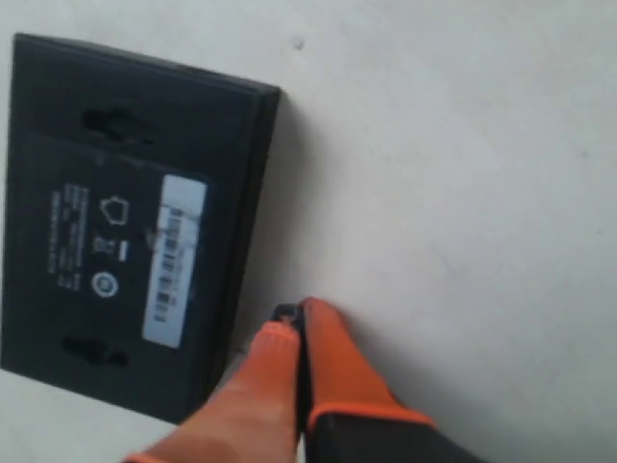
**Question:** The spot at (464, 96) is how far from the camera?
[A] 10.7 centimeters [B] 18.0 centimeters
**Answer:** A

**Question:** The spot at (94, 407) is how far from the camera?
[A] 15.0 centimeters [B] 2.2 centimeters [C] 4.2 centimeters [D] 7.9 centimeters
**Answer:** A

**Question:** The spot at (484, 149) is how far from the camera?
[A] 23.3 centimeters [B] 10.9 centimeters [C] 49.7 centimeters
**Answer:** B

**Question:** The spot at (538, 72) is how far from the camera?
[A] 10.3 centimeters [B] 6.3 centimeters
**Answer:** A

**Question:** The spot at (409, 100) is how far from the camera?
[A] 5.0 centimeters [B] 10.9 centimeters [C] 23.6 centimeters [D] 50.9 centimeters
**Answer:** B

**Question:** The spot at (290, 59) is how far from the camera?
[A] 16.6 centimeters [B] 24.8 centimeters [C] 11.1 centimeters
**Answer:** C

